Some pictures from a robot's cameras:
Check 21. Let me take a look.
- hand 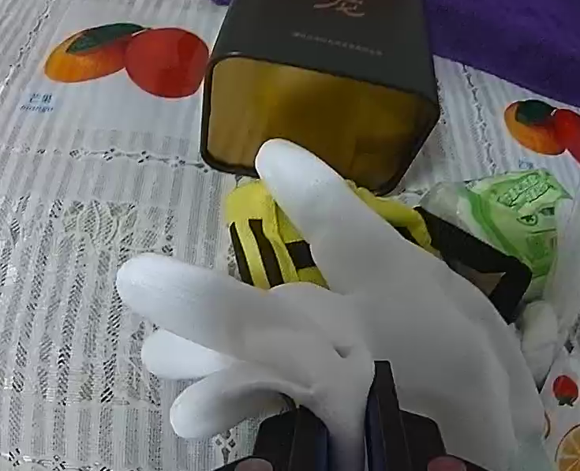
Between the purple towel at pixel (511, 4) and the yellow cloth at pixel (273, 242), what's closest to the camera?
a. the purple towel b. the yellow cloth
b
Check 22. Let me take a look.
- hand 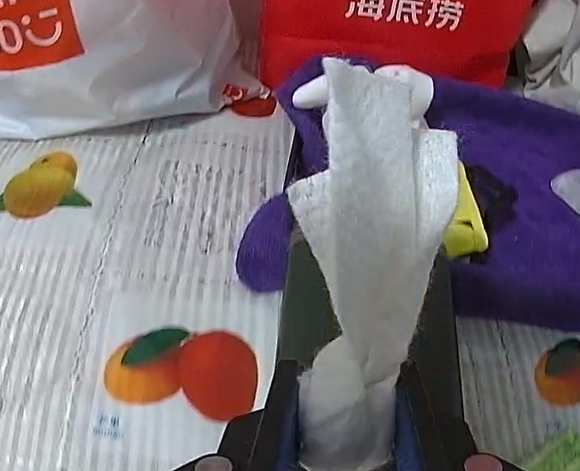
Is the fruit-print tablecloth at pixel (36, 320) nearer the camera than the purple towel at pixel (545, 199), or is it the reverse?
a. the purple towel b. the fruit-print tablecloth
b
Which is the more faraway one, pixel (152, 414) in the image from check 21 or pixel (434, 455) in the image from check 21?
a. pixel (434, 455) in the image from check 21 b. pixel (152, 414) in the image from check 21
b
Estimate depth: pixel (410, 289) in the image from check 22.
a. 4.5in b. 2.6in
a
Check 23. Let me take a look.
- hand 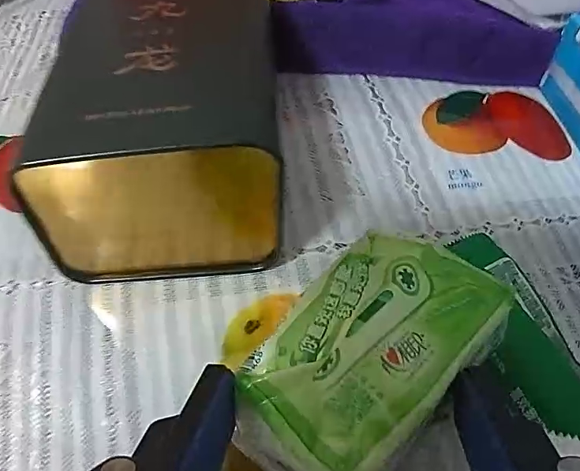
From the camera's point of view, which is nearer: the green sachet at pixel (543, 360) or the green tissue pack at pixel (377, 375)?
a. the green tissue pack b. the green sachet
a
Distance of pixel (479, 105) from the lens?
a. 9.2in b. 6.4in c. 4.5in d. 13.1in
a
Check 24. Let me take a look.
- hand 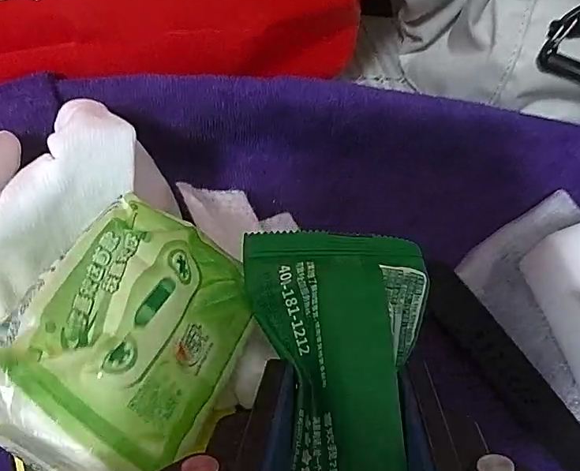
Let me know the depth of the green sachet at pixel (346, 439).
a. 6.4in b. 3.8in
b
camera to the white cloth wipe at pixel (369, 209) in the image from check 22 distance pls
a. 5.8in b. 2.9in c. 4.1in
c
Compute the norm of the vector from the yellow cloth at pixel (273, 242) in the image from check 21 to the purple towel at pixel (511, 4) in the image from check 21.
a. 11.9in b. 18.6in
a
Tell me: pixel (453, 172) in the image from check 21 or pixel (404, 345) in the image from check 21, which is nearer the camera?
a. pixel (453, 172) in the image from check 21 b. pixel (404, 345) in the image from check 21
b
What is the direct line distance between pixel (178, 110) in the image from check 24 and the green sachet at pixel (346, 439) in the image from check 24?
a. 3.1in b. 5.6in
b
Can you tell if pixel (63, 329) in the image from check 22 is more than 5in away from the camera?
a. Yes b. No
a
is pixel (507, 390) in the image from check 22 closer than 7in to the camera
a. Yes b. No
b
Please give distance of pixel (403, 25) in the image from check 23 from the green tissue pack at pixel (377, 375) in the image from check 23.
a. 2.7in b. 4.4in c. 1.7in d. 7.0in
d
